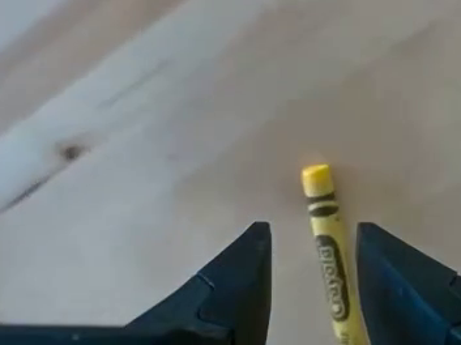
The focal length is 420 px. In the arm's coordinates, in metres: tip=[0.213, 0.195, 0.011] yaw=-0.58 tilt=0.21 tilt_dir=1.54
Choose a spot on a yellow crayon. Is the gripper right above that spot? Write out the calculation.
Yellow crayon: pixel (319, 186)
Spot straight below the gripper: (320, 221)
Offset right in the picture ≈ 0.000 m
Offset up in the picture ≈ 0.011 m
Picture right, in the arm's axes = (cos(yaw), sin(yaw)) = (cos(-0.58), sin(-0.58)) = (0.836, -0.548)
Picture up, in the arm's axes = (-sin(yaw), cos(yaw)) = (0.548, 0.836)
Move = offset right × picture right + offset up × picture up = 0.000 × (0.836, -0.548) + 0.011 × (0.548, 0.836) = (0.006, 0.009) m
New position = tip + move = (0.213, 0.195) + (0.006, 0.009) = (0.219, 0.204) m
Distance to move = √(0.006² + 0.009²) = 0.011 m
Lined up (within 0.02 m)? 0.011 < 0.02, so yes
